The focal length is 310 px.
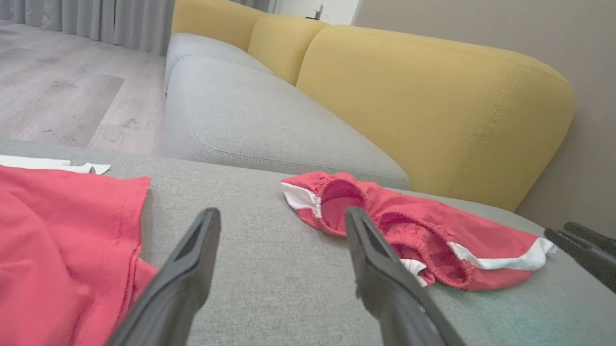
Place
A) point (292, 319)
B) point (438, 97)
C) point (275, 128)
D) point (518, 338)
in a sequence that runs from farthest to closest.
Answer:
point (438, 97)
point (275, 128)
point (518, 338)
point (292, 319)

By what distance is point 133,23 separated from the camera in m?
2.945

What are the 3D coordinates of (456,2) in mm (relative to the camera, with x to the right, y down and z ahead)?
(549, -632, 1230)

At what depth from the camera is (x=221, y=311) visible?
0.629 feet

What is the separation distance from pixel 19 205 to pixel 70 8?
3.536 meters

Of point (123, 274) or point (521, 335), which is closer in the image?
point (123, 274)

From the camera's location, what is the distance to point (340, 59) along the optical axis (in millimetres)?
1305

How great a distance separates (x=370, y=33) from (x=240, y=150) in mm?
879

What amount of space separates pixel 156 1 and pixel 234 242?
3.474 metres

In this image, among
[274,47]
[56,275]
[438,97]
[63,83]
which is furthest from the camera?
[274,47]

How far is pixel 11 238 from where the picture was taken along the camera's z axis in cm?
15.4

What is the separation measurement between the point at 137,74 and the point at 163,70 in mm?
383

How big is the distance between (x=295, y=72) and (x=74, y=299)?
166.0 cm

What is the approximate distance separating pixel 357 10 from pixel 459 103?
1298 mm

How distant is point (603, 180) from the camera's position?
0.758 m

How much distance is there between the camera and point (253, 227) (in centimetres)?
28.8

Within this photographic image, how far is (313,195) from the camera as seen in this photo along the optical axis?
31.8cm

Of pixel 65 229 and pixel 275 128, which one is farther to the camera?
pixel 275 128

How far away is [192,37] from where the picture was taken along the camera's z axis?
6.860 ft

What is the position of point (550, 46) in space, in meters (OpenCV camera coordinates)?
(0.668, -0.349, 0.916)

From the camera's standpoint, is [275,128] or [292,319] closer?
[292,319]

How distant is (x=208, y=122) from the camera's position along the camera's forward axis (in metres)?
0.643

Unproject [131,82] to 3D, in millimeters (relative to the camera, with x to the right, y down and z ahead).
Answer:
(-1126, -583, 1949)
